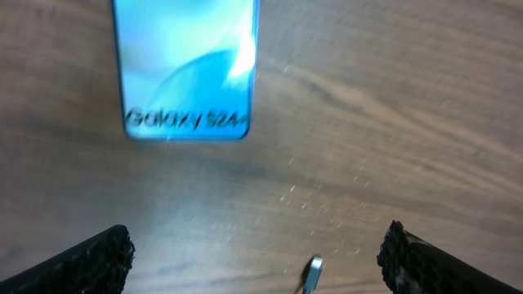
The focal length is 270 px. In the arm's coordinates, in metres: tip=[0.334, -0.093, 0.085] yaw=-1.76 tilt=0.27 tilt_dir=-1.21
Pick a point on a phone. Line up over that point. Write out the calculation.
Phone: at (188, 39)
Where the gripper would land: (229, 154)
Gap right in the picture ≈ -0.022 m
Gap up in the picture ≈ 0.073 m
Picture right, in the arm's axes = (cos(yaw), sin(yaw)) = (cos(-1.76), sin(-1.76)) = (-0.188, -0.982)
Picture up, in the arm's axes = (-sin(yaw), cos(yaw)) = (0.982, -0.188)
Move = gap right · picture right + gap up · picture up = -0.022 · (-0.188, -0.982) + 0.073 · (0.982, -0.188) = (0.076, 0.008) m
New position = tip + move = (0.334, -0.093) + (0.076, 0.008) = (0.410, -0.085) m
Distance to move = √(0.076² + 0.008²) = 0.076 m
Already lined up (within 0.02 m)? 0.076 ≥ 0.02, so no
